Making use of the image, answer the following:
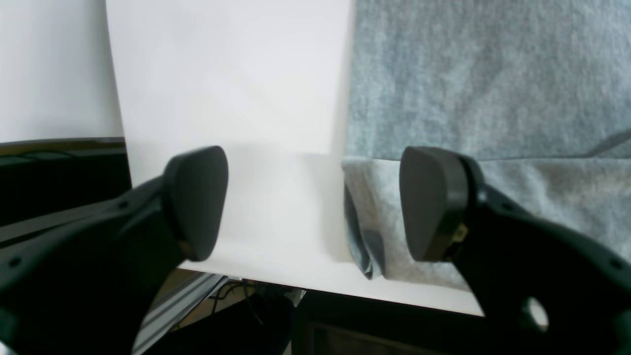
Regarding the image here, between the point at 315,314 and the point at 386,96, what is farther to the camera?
the point at 315,314

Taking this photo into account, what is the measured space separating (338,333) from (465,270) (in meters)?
0.561

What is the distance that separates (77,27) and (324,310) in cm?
67.2

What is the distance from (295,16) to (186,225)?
194 mm

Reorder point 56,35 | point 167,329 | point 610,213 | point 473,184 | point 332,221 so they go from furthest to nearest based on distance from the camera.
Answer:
point 167,329 > point 56,35 > point 332,221 > point 610,213 > point 473,184

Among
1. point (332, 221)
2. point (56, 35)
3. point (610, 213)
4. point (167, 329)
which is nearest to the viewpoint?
point (610, 213)

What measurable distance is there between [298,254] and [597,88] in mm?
234

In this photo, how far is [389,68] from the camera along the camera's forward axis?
0.626ft

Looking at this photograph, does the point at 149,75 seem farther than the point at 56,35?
No

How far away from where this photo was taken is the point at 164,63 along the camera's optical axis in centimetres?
25.7

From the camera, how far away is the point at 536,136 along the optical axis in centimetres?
16.7

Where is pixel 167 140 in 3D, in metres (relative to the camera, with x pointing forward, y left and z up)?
(0.271, 0.155, 0.041)

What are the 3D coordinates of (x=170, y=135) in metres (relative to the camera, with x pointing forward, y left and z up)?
(0.269, 0.151, 0.045)

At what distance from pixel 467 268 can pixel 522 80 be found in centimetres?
15.0

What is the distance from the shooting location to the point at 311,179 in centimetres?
22.7

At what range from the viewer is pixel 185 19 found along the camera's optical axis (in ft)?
0.798

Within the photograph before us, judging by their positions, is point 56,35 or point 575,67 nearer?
point 575,67

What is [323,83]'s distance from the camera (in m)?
0.210

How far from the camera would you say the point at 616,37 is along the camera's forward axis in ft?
0.473

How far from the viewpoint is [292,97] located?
22.1 centimetres

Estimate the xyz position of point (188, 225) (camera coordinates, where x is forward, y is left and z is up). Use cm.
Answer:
(7.9, 3.9, -1.3)

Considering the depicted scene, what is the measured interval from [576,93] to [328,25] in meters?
0.165

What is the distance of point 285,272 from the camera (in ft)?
0.826
